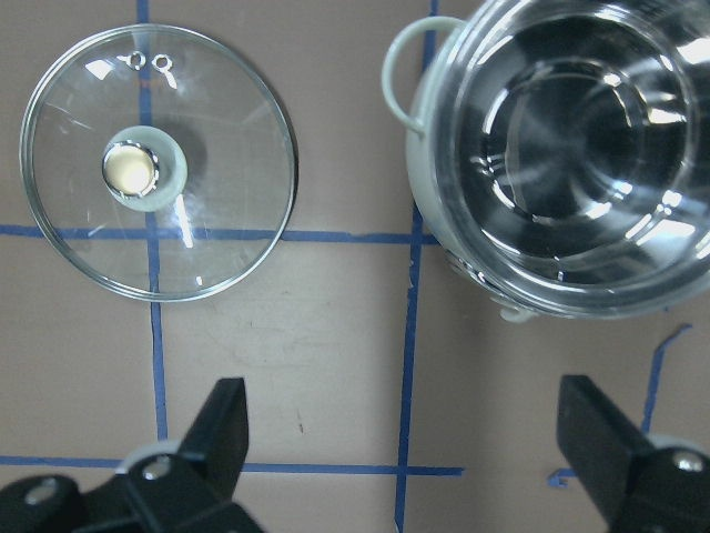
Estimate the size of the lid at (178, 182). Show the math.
Real size ≈ 23.8 cm
Endpoints: (57, 61), (259, 263)
Size in pixels = √((259 − 57)² + (263 − 61)²) = 286 px
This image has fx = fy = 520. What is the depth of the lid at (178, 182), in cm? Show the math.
Distance = focal length × real size ÷ size in pixels = 520 × 23.8 ÷ 286 = 43.3 cm
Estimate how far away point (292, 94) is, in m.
0.445
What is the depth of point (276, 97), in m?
0.445
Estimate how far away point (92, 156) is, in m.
0.453
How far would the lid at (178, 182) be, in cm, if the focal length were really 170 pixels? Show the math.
Distance = focal length × real size ÷ size in pixels = 170 × 23.8 ÷ 286 = 14.1 cm
